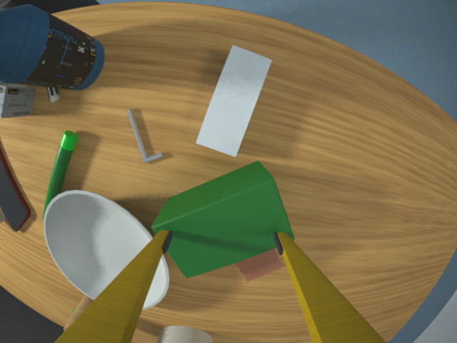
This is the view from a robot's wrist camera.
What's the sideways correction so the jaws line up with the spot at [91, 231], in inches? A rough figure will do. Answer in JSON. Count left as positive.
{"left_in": 5}
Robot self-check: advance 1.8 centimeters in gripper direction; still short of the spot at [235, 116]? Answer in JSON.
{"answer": true}
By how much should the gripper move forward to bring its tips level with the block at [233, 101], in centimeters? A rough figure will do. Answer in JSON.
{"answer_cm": 4}
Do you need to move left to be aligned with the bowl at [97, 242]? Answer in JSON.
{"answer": true}
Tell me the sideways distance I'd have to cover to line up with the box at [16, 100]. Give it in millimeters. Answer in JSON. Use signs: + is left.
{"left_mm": 203}
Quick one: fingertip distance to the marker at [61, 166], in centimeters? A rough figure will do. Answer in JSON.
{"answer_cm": 16}
